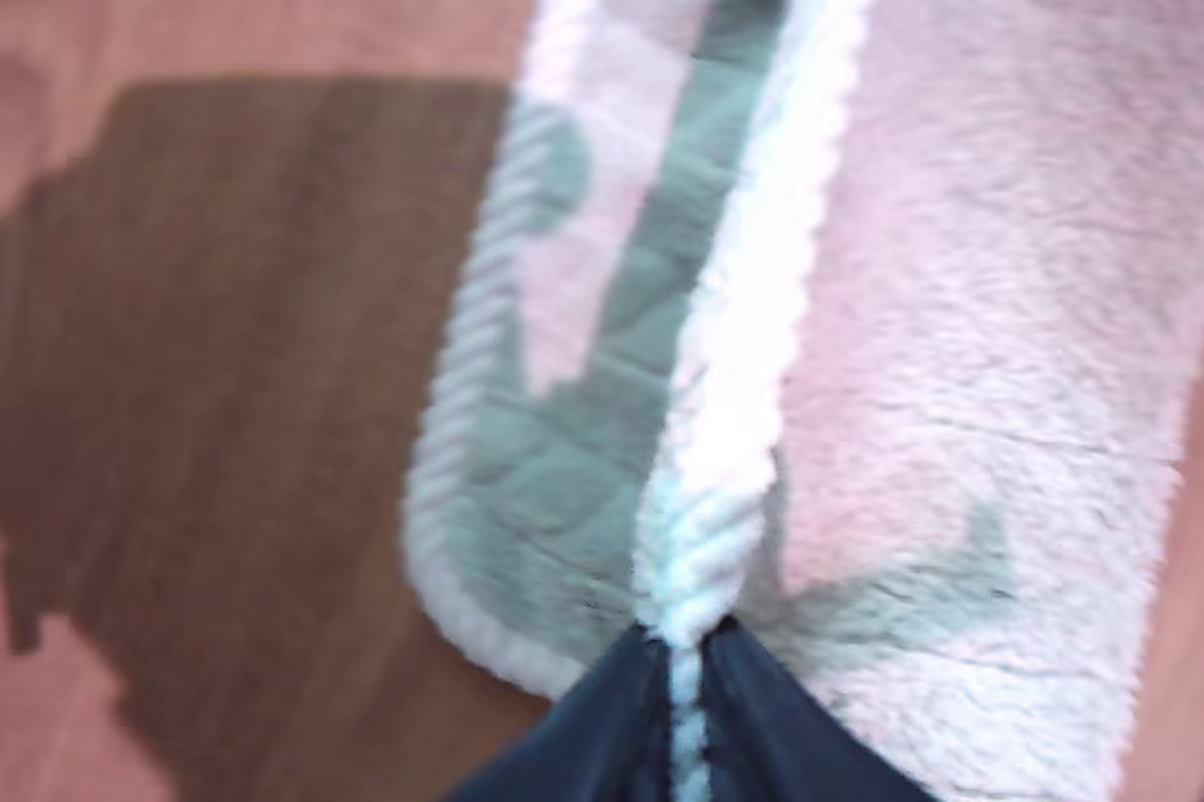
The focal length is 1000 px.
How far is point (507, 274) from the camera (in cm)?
19.5
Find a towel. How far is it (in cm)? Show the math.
Location: (1018, 234)
Edge pixels: (483, 209), (1196, 361)
Size in the image = √((1196 - 483)² + (361 - 209)²) = 729 px
Actual size ≈ 14.3 cm
Distance = focal length · actual size / size in the image = 1000 · 14.3 / 729 = 19.6 cm
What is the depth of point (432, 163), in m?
0.198
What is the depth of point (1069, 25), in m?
0.194
